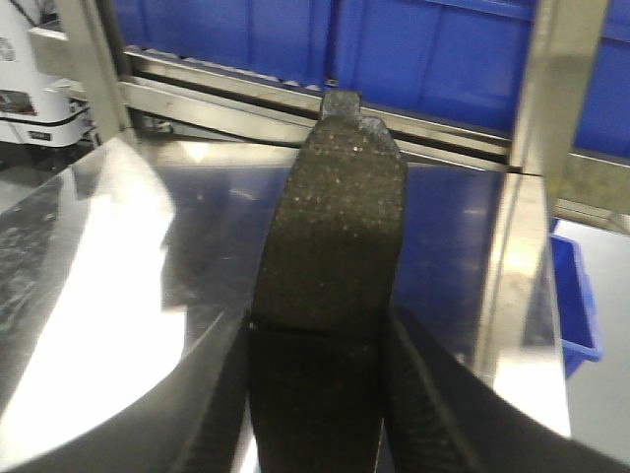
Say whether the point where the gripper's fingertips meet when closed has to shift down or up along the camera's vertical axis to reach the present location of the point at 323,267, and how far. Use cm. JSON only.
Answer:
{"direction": "up", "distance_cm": 1.8}

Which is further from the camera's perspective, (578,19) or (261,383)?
(578,19)

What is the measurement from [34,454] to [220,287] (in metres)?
0.19

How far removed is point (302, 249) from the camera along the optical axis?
125 mm

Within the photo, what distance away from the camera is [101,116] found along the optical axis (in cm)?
78.2

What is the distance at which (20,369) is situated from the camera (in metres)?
0.39

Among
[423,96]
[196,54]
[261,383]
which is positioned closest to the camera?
[261,383]

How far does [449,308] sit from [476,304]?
26mm

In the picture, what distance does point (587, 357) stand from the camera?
3.011ft

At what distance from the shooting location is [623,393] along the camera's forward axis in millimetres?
1256

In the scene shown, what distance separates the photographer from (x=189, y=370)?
0.283 ft

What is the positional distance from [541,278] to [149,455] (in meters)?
0.46

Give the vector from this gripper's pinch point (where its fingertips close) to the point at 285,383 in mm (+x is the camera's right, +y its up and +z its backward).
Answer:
(-7, -13, -7)

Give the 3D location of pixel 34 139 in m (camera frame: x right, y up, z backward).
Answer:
(-1.177, 0.345, -2.079)

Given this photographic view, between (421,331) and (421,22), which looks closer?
(421,331)

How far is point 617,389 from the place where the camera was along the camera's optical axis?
128.3cm

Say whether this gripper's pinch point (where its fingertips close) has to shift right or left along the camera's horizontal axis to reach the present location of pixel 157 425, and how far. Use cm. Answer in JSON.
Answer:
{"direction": "left", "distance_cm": 2.2}

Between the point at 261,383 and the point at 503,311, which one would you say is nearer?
the point at 261,383

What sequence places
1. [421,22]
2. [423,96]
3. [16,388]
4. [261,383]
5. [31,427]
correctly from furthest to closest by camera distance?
[423,96] → [421,22] → [16,388] → [31,427] → [261,383]

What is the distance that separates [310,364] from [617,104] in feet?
2.15

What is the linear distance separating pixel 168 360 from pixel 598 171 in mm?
569

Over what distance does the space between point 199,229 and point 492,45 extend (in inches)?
17.18

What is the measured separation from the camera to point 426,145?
26.99 inches

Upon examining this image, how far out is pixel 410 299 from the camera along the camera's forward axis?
0.45 metres

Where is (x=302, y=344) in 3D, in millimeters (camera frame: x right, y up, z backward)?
(-3, -32, -126)

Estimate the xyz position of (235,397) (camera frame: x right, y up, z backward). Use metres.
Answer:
(-0.015, -0.035, -0.097)

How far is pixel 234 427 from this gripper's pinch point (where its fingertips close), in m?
0.03
